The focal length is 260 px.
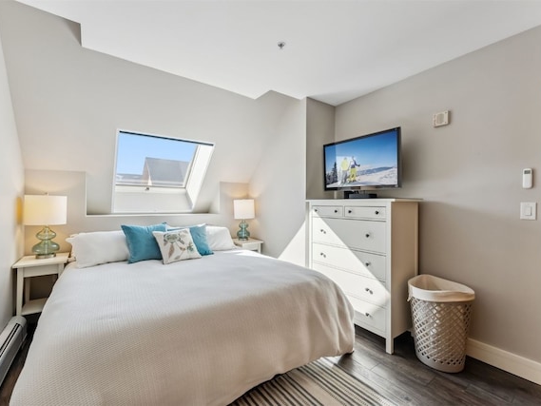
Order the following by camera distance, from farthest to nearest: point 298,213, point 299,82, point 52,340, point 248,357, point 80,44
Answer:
1. point 298,213
2. point 299,82
3. point 80,44
4. point 248,357
5. point 52,340

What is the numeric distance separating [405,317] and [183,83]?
3.04m

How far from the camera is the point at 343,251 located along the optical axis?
2.52m

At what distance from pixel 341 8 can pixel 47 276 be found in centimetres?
350

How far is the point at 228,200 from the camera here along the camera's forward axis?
3.87 metres

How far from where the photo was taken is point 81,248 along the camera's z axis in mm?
2349

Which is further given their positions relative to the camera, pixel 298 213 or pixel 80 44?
pixel 298 213

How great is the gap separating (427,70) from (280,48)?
1.38 m

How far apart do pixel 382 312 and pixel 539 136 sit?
1690 mm

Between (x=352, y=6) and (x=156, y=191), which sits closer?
(x=352, y=6)

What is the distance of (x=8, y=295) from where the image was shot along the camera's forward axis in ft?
7.23

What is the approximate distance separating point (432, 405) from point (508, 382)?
2.21 feet

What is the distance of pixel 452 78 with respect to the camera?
2.20 metres

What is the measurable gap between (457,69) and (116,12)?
2584mm

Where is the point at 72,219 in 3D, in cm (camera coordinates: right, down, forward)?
(-209, 17, 284)

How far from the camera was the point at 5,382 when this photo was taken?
5.72ft

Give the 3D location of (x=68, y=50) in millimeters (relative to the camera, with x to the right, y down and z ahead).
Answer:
(-1602, -1210, 2141)

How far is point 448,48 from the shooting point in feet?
6.67

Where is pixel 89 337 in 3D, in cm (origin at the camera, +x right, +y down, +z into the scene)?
(-78, 58, 116)

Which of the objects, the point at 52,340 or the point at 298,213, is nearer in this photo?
the point at 52,340

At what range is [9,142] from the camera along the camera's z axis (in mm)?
2177

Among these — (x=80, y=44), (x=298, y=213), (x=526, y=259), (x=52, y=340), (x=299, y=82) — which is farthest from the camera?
(x=298, y=213)

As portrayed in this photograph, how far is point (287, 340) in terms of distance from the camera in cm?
165
